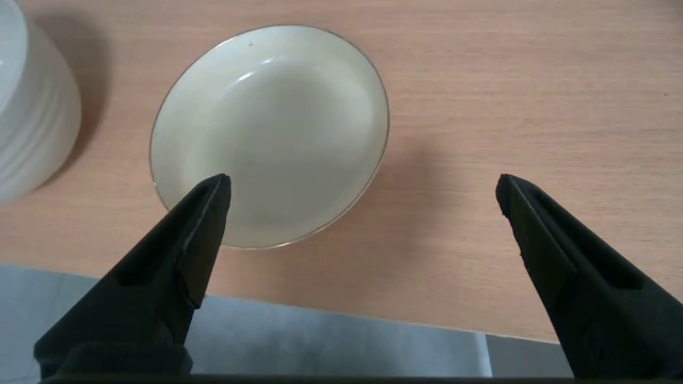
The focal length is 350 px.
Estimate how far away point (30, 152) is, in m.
0.196
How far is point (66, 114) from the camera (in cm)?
21.1
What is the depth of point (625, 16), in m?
0.223
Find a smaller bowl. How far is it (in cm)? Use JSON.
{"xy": [273, 115], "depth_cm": 22.4}
